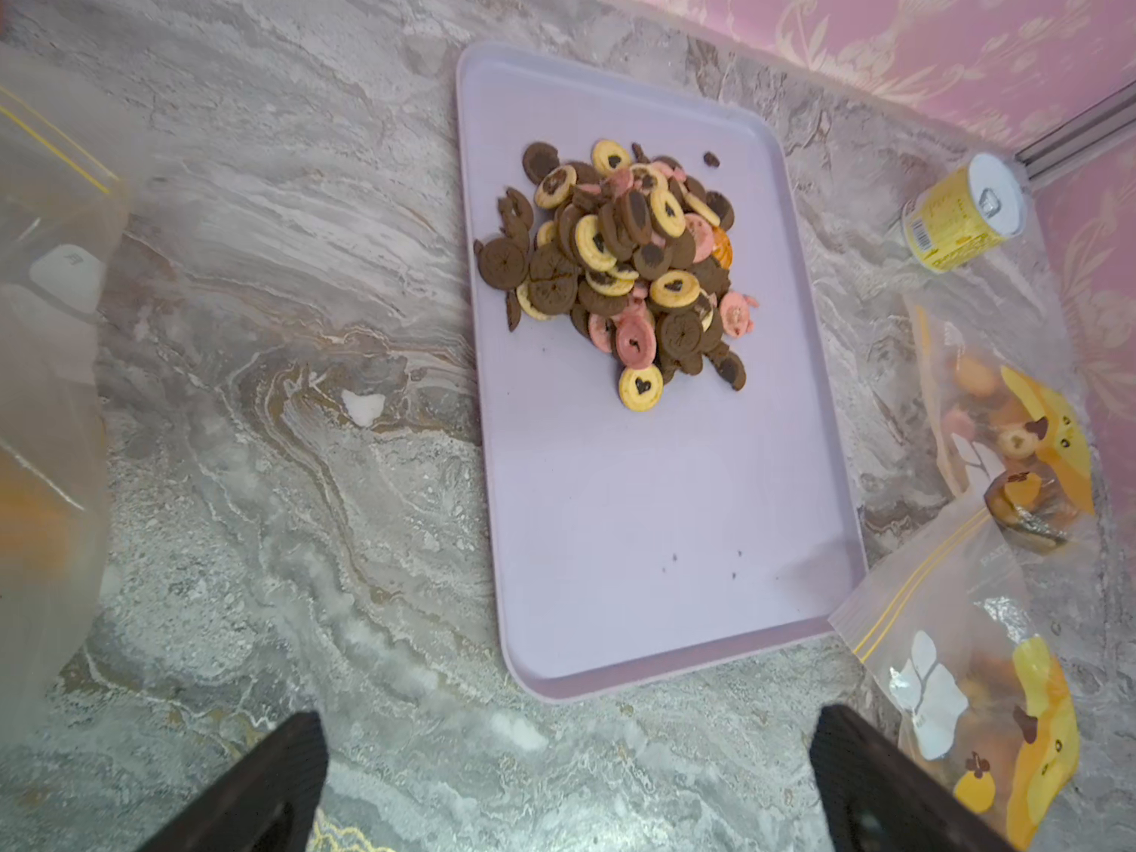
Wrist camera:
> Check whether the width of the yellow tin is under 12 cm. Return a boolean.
true
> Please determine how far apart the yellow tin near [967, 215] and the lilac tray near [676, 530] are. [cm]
37.8 cm
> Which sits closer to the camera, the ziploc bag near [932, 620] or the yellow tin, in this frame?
the ziploc bag
